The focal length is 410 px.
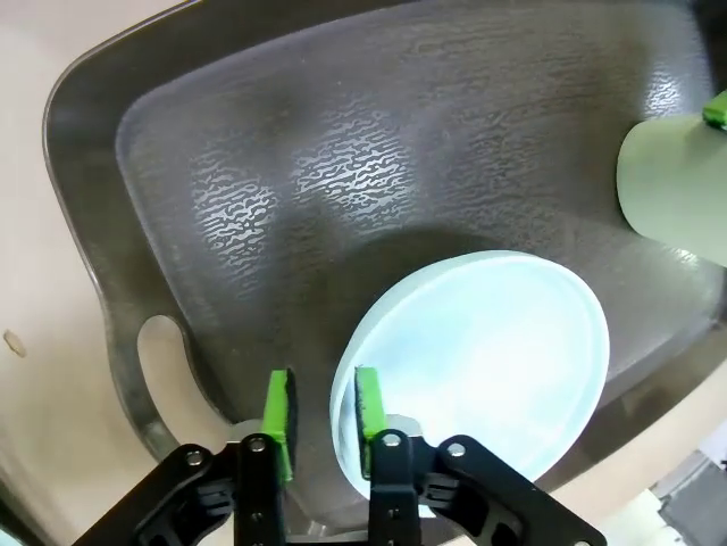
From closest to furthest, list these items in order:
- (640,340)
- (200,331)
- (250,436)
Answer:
(250,436), (200,331), (640,340)

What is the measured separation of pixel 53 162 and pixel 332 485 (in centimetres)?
20.3

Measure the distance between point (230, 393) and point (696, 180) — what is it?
228 mm

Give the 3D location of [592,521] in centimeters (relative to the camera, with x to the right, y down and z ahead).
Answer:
(22.1, 22.2, 29.2)

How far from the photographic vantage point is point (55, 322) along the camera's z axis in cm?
15.7

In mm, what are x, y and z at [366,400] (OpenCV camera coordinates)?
(4, 37, 124)

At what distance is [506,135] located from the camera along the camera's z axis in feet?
0.54

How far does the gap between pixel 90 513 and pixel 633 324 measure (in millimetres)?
362

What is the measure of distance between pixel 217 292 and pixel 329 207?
58 mm

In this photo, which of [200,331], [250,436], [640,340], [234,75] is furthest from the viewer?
[640,340]

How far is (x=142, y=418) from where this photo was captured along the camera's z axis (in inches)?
5.58

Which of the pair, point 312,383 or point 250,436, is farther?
point 312,383

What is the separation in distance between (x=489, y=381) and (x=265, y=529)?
12.4 centimetres

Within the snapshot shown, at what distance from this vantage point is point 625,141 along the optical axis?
174mm

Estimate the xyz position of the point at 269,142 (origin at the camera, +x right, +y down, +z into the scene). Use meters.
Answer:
(-0.033, -0.053, 0.150)

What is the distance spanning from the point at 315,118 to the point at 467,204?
0.241 feet

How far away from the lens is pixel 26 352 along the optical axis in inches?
6.22

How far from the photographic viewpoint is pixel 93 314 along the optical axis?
6.30 inches

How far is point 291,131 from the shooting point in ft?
0.49

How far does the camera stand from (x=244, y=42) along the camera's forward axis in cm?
13.6

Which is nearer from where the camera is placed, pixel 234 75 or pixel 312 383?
pixel 234 75

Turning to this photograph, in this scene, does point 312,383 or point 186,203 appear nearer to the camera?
point 186,203

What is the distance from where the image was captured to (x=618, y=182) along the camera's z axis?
182mm
